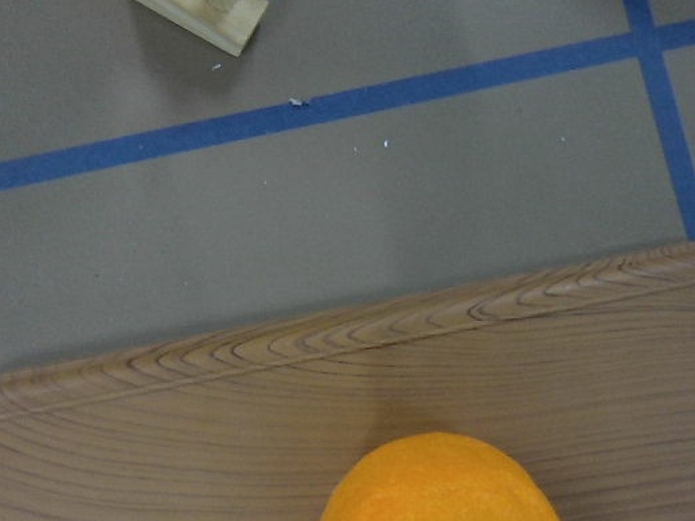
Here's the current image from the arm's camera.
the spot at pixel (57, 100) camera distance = 0.225 metres
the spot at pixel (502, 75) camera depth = 0.230 metres
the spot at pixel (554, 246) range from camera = 0.226 metres
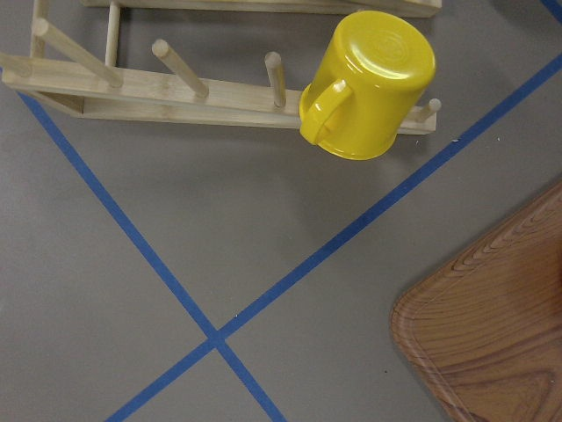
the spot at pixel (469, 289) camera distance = 0.325 metres
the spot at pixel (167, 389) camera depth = 0.344 metres
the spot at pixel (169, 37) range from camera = 0.354 metres
